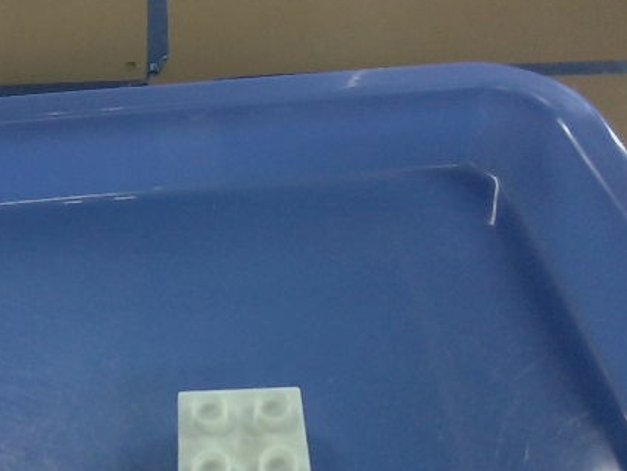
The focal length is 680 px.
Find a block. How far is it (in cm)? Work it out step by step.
Location: (240, 436)
Edges: (179, 452), (307, 446)
Apparent span = √((307 − 179)² + (452 − 446)²) = 128 px
True span ≈ 3.1 cm
Distance from the camera = focal length × true span ÷ apparent span = 680 × 3.1 ÷ 128 = 16.5 cm
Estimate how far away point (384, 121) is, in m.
0.244
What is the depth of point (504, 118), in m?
0.243
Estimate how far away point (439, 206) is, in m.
0.245
